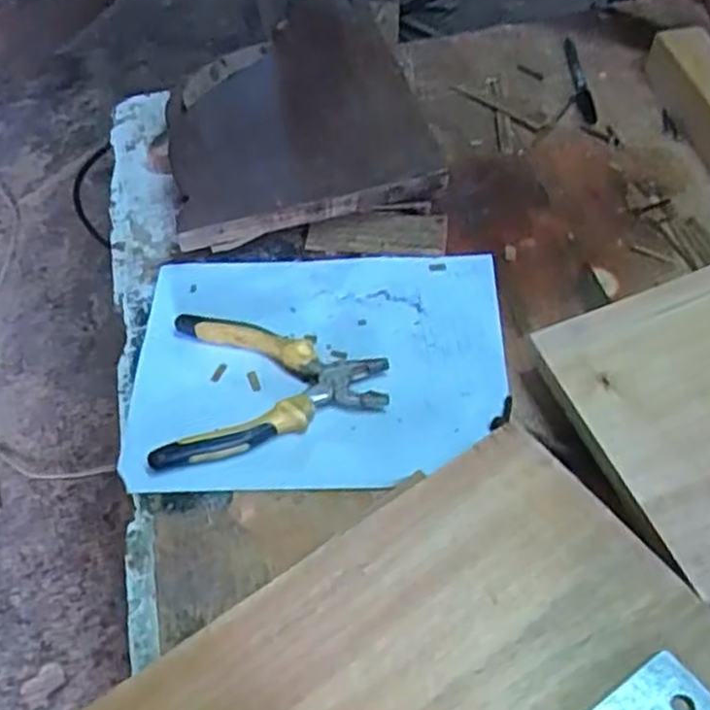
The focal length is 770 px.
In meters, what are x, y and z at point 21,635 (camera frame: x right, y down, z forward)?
(-0.555, 0.468, 1.242)

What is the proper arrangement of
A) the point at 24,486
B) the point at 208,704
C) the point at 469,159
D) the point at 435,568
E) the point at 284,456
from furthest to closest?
the point at 24,486 > the point at 469,159 > the point at 284,456 > the point at 435,568 > the point at 208,704

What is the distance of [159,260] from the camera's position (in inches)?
25.93

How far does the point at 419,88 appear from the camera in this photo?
79.2 cm

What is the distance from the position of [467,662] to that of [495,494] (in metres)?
0.101

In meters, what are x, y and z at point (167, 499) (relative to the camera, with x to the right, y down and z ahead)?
(-0.128, 0.099, 0.515)

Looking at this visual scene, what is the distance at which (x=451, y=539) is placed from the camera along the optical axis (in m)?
0.441

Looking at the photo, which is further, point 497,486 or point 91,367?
point 91,367

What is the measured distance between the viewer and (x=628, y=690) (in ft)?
1.247

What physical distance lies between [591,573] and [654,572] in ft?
0.111

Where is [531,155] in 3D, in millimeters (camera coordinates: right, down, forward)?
(164, -185, 726)

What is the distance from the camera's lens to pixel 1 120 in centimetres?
218.5

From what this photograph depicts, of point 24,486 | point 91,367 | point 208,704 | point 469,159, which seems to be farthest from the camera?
point 91,367

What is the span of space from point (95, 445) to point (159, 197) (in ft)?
2.842

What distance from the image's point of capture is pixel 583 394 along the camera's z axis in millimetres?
507

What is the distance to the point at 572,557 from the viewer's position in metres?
0.430

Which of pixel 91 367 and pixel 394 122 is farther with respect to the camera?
pixel 91 367

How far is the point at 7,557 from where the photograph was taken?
1.317 metres

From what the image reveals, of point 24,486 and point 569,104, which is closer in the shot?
point 569,104

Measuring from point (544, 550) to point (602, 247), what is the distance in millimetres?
307

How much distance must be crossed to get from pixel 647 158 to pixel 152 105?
0.498 metres

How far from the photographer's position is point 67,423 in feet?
4.954

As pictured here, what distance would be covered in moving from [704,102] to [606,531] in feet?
1.560
